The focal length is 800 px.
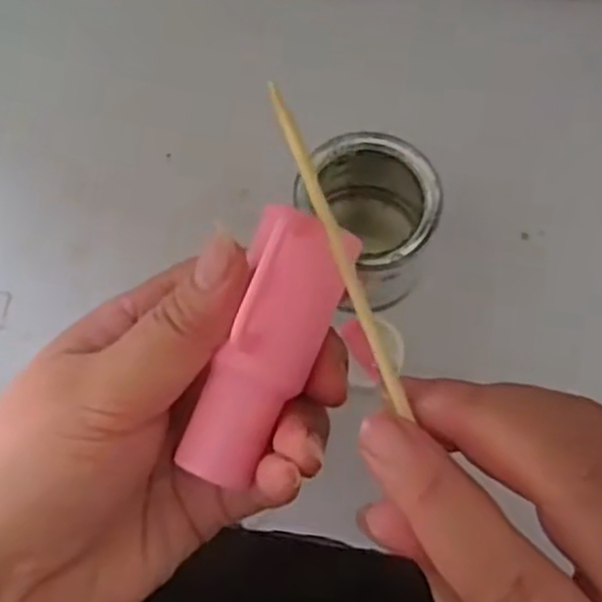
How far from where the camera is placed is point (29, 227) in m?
0.347

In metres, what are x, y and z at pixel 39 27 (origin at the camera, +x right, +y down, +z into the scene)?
(-0.122, -0.128, 0.363)

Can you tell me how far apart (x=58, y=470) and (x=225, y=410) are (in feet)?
0.147

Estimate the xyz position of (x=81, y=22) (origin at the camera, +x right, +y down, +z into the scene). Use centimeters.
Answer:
(-10.2, -13.0, 36.2)

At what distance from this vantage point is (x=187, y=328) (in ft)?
0.697

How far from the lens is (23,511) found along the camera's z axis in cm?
21.2

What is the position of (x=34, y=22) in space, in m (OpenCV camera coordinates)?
(-0.125, -0.130, 0.364)

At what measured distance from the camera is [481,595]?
0.173 m

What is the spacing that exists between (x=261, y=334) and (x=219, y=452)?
0.034 metres

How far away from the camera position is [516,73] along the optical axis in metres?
0.372

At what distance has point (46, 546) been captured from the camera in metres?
0.217

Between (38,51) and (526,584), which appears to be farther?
(38,51)

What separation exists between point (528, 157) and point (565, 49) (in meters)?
0.053

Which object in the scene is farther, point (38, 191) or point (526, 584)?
point (38, 191)

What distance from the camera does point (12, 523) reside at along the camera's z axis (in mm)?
212

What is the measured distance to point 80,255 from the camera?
1.130ft

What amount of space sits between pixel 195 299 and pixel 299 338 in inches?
1.21

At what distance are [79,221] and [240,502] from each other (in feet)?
0.532

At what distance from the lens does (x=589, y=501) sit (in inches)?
6.71

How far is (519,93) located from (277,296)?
0.710ft
